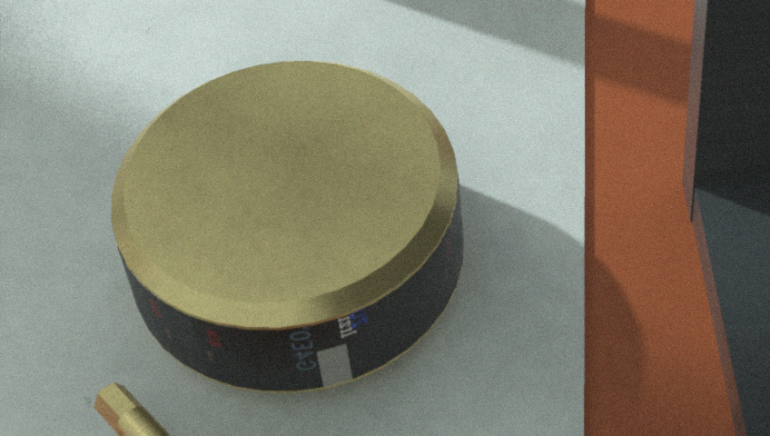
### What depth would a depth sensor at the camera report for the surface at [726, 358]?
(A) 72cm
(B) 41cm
B

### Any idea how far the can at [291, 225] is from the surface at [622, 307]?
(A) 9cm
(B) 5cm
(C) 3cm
A

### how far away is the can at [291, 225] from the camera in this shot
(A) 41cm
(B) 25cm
A

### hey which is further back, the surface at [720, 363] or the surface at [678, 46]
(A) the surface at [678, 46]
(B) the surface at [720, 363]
A

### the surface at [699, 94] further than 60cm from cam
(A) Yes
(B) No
B

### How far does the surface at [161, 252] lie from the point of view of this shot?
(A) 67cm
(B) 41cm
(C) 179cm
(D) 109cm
B

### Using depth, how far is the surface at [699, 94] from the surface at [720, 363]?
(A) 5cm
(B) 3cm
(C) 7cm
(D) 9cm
C

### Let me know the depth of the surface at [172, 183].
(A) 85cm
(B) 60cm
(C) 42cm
C

